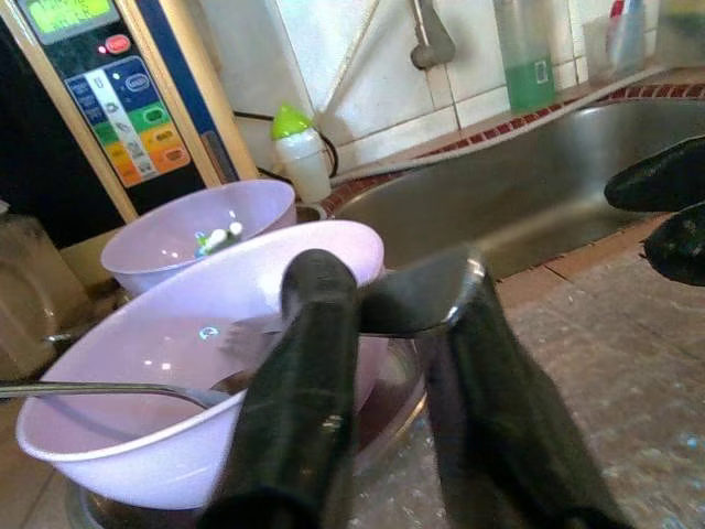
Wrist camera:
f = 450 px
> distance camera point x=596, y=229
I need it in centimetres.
56.6 centimetres from the camera.
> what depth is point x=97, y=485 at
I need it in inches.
5.2 inches.
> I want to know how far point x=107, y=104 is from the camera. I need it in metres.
The camera is 0.392 metres from point x=107, y=104.
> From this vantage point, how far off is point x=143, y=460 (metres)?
Point x=143, y=460 sits about 0.119 metres away.
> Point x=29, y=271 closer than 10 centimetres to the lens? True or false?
False
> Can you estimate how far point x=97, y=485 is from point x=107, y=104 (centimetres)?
They're about 36.4 centimetres apart.
